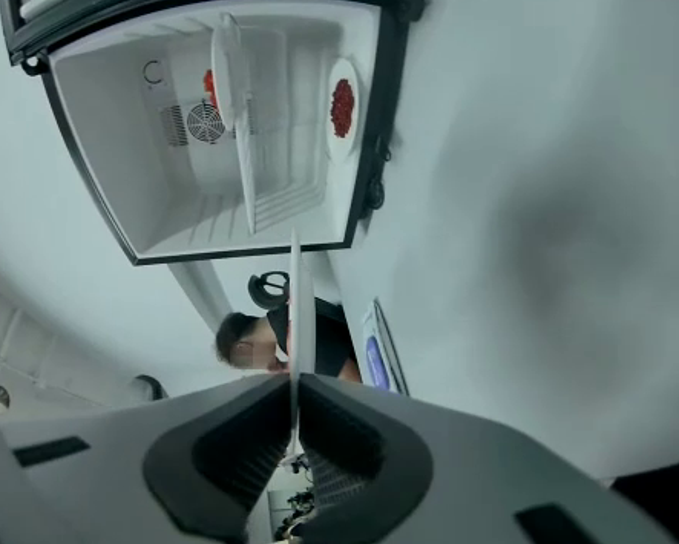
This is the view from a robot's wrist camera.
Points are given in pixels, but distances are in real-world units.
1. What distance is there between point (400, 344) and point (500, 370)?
21.3 centimeters
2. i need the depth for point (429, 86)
22.5 centimeters
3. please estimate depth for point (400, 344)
40.6 centimeters
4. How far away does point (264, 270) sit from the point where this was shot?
135.5 centimeters
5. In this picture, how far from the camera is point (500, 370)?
20.1 centimeters
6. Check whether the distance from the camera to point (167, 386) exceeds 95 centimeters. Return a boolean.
true
